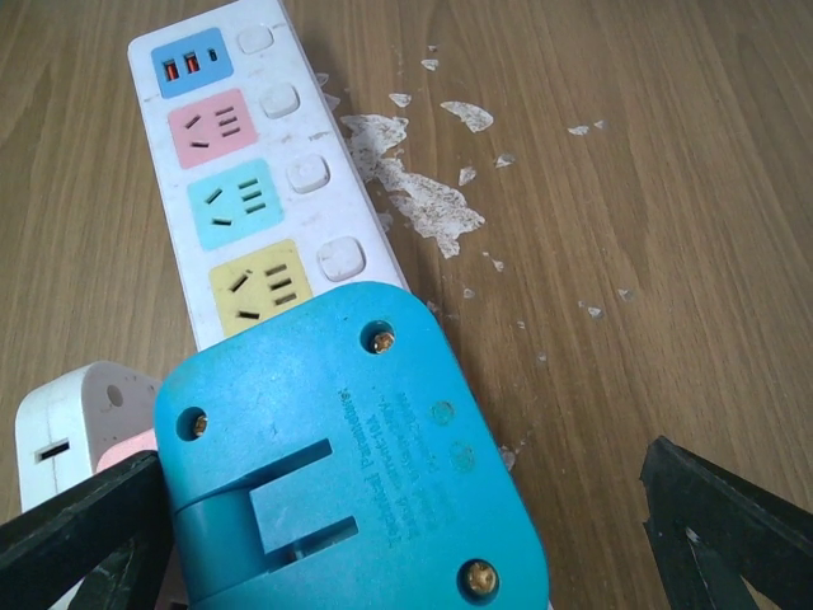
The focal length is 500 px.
After flipping this image so top swaps with bottom, is the socket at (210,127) on the right or left?
=> left
In image coordinates where x increases rightward, what sign, positive or negative, does the horizontal displacement from the blue adapter to the socket have?
=> negative
If someone said the socket is nearer the camera than the blue adapter, would they be right or wrong?
=> wrong
Of the statements the blue adapter is nearer or the socket is nearer, regarding closeness to the lens, which one is an error?
=> the socket is nearer
